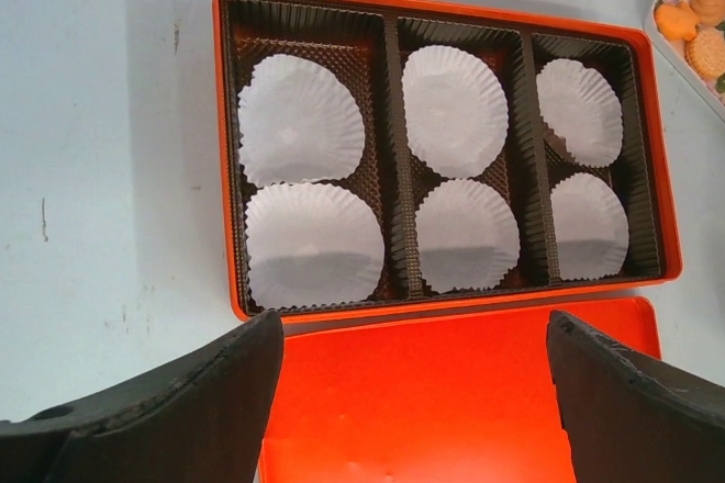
How far left or right should I steer the arm to line up with the orange box located at [256, 24]?

Roughly 10.1 cm left for the orange box located at [256, 24].

How far off are the gripper fingertips from the lid located at [417, 439]?

Around 20.9 cm, I'd say.

What advance is still needed to bring the fingertips level with the orange box located at [256, 24]?

Around 22.8 cm to go.

